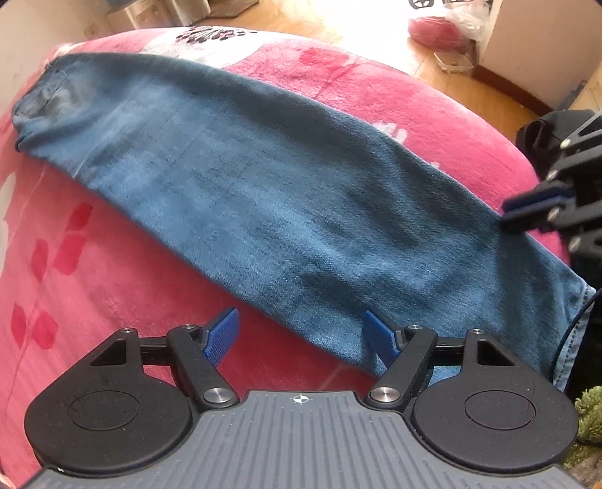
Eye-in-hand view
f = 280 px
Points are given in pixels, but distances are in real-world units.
The spot at pixel (x=415, y=47) and the spot at pixel (x=69, y=292): distance? No need to be exact.
Just about 138 cm.

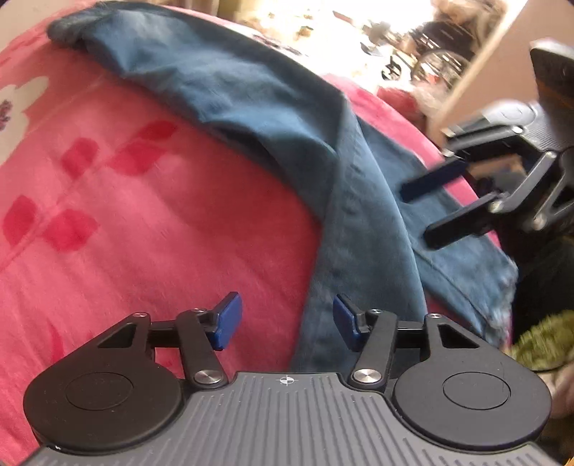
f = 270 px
The spot at pixel (x=250, y=219) and the spot at pixel (x=220, y=65): distance? No need to be exact.
Just about 20 cm.

